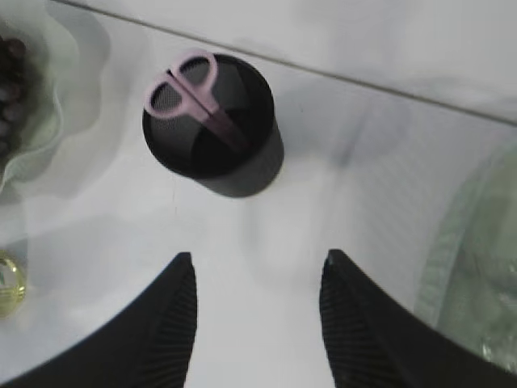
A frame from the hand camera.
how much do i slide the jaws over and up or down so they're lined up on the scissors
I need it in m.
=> left: 0.035 and up: 0.011
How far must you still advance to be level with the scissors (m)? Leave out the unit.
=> 0.159
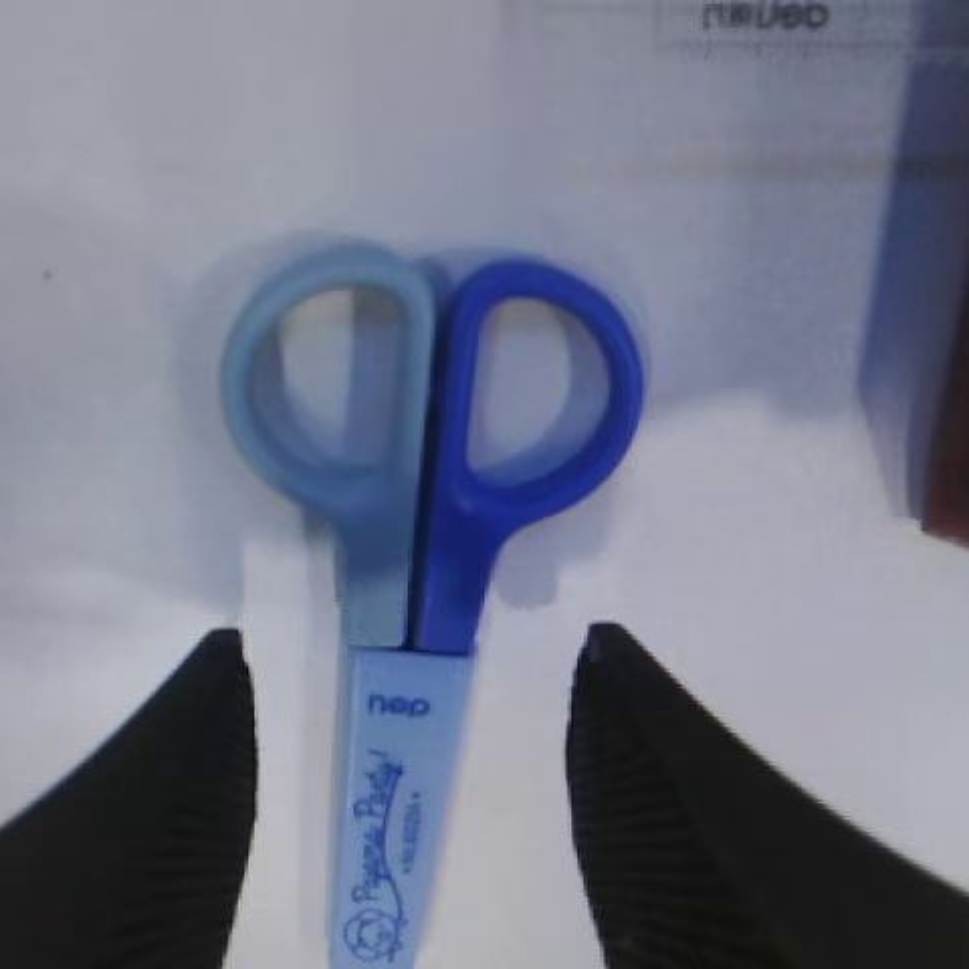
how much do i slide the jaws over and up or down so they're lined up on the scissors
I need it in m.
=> right: 0.002 and up: 0.008
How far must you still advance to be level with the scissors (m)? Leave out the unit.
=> 0.018
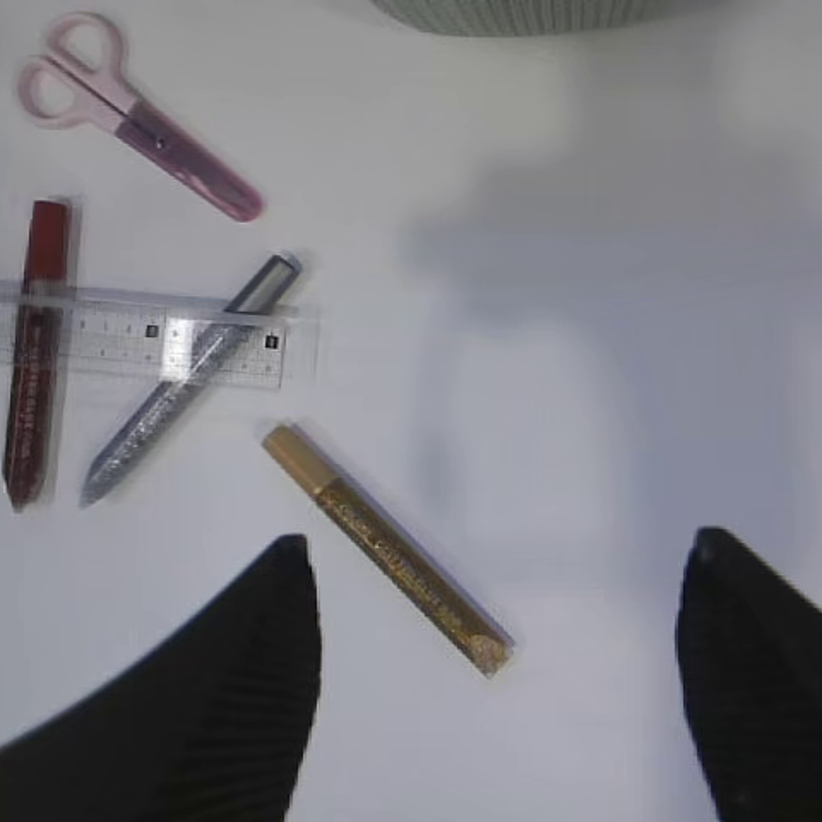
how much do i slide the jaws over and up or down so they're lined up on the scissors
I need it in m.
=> left: 0.161 and up: 0.031
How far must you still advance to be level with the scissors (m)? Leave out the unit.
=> 0.284
